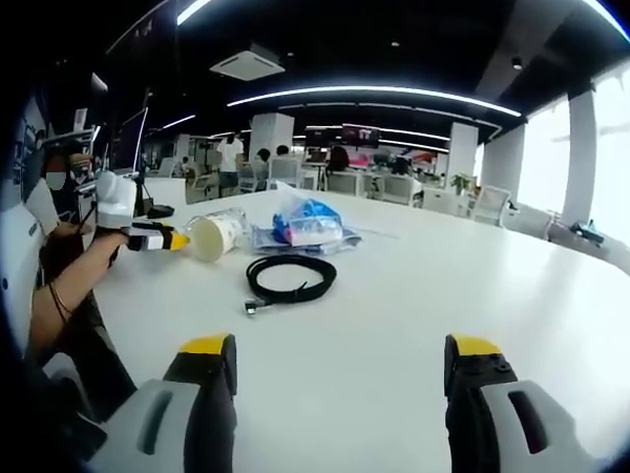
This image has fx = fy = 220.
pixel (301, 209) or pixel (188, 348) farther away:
pixel (301, 209)
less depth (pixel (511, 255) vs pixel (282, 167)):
pixel (511, 255)
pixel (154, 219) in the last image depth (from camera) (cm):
57.3
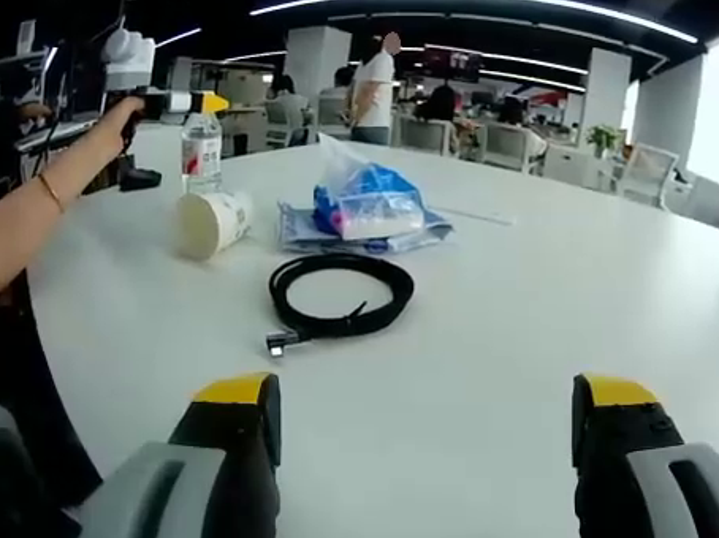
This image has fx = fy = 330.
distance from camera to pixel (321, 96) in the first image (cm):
487.2
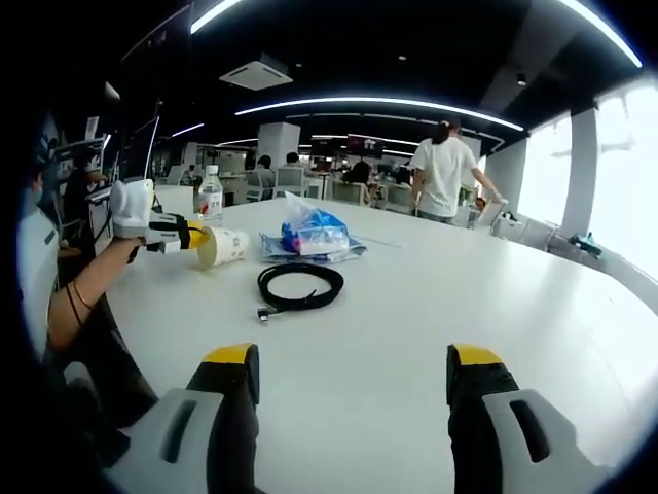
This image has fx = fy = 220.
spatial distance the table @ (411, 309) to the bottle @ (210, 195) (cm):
47.7
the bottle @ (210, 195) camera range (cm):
42.0
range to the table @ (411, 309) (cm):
30.1
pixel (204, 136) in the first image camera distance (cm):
523.5
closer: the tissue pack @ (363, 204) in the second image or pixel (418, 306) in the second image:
pixel (418, 306) in the second image
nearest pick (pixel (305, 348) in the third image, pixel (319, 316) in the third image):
pixel (305, 348) in the third image
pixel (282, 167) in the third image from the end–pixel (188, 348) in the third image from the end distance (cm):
346.9
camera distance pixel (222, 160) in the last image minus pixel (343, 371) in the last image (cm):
475.8
